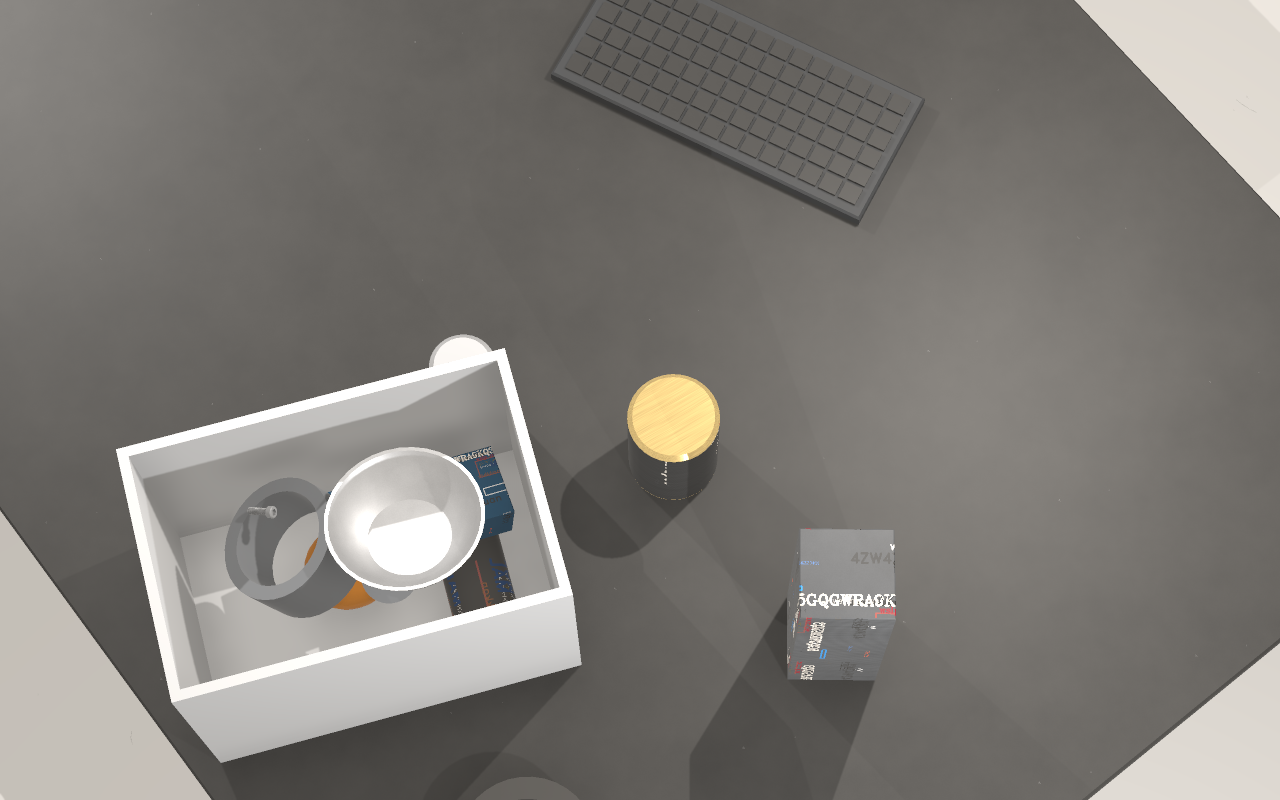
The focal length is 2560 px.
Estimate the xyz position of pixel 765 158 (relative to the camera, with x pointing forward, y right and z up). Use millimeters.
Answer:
(2210, 108, 208)

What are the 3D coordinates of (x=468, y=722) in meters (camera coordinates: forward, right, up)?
(2.065, -0.138, -0.260)

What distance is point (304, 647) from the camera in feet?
6.837

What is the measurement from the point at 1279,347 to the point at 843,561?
0.500 m

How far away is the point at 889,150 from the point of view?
7.267 feet

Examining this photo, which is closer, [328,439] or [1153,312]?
[328,439]

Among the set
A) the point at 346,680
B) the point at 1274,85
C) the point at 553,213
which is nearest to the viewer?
the point at 346,680

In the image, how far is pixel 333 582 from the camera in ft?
6.383

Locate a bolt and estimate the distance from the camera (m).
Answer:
[263, 511], 1.963 m

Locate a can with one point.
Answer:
(673, 436)

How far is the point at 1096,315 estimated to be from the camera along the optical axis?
217.8 centimetres

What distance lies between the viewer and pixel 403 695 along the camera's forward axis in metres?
2.014

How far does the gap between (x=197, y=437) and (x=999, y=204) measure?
734mm

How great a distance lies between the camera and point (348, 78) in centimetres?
225.7

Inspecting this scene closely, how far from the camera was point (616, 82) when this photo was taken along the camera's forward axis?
7.333 ft

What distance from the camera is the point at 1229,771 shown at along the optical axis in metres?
2.685

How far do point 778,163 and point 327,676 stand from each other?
624 mm

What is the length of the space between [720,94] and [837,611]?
551 mm

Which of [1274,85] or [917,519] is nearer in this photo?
[917,519]
